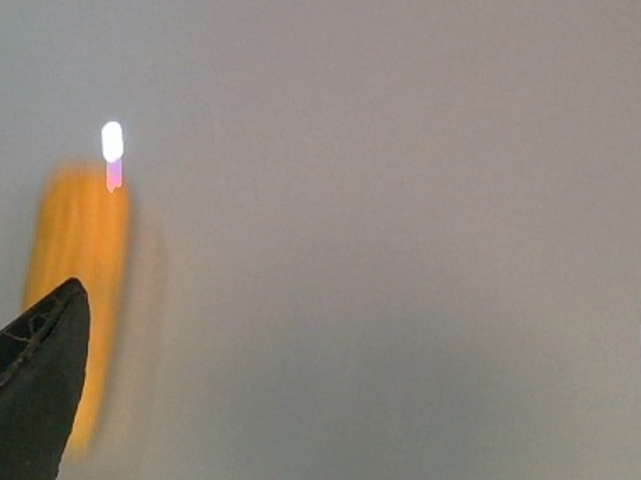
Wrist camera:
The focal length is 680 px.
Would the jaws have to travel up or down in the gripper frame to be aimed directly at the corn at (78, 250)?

down

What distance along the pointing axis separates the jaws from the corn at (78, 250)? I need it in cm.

17 centimeters

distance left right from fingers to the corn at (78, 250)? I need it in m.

left: 0.12 meters

